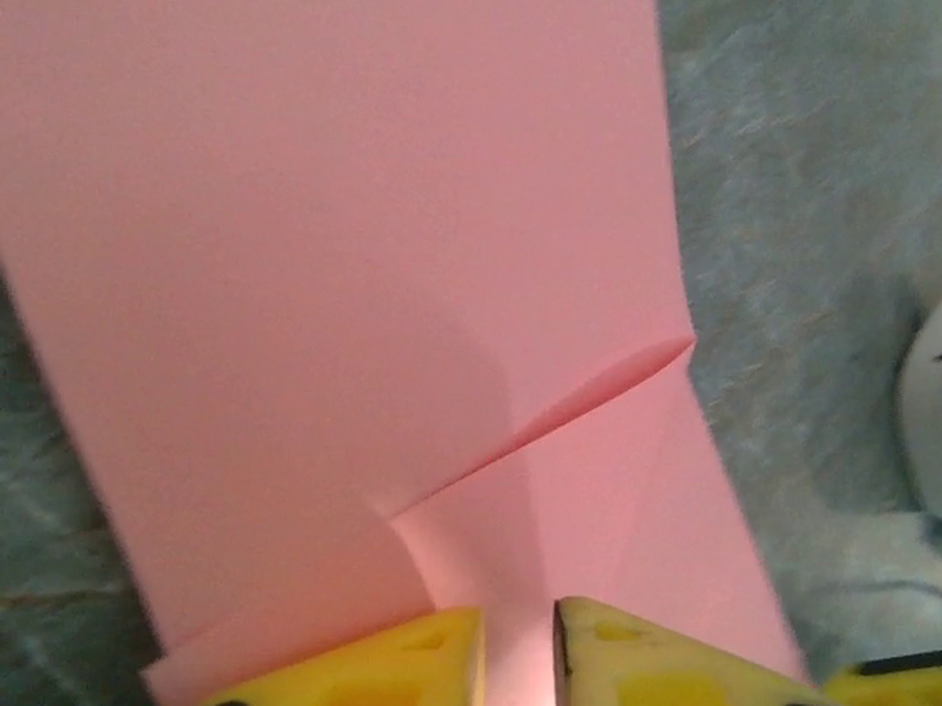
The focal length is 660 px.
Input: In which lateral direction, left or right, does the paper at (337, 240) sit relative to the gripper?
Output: Left, judging by the image.
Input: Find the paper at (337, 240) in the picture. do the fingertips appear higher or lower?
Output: The fingertips are lower in the picture.
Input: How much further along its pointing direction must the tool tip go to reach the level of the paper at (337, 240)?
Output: 2.0 centimeters forward.
